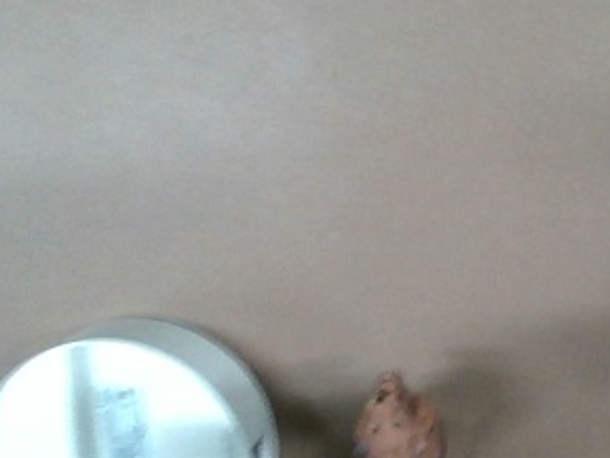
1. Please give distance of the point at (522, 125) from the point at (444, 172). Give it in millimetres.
Approximately 36 mm.
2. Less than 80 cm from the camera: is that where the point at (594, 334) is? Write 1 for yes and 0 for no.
1
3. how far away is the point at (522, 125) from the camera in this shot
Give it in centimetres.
Approximately 31.9 cm.
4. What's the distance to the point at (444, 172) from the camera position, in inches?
Approximately 12.9 in.
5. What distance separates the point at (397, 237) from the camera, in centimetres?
Approximately 33.7 cm.
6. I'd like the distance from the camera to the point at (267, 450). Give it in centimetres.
Approximately 34.8 cm.
